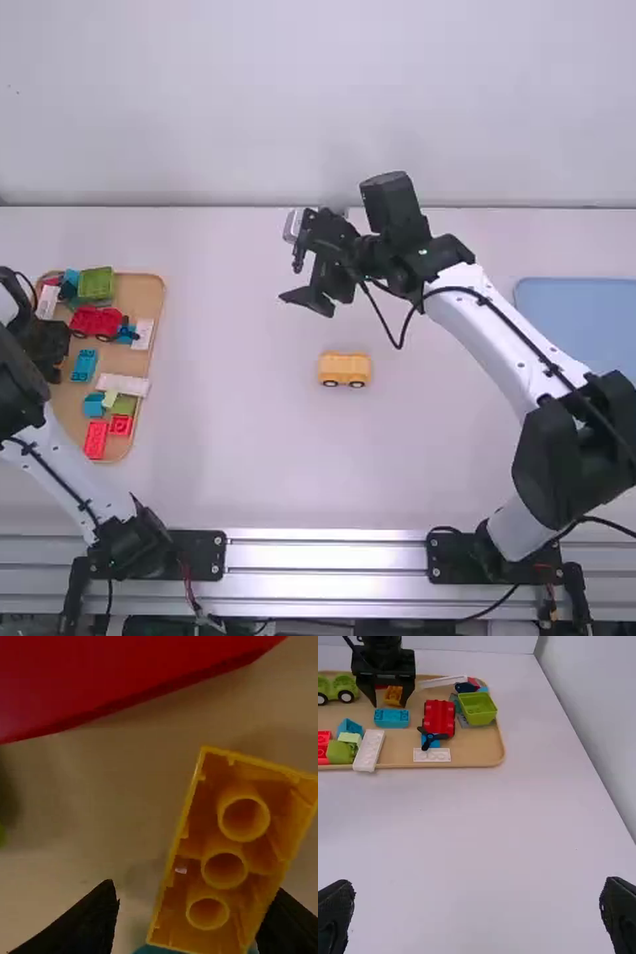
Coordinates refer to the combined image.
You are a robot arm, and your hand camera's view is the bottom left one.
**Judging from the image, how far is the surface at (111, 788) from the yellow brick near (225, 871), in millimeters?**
Around 48 mm.

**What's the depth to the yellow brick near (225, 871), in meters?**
Around 0.076 m.

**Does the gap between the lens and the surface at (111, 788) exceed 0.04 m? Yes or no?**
Yes.

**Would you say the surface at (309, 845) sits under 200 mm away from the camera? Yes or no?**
Yes.

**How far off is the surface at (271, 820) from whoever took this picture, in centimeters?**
Around 7.6 cm.

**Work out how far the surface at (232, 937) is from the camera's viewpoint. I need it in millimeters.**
Around 82 mm.

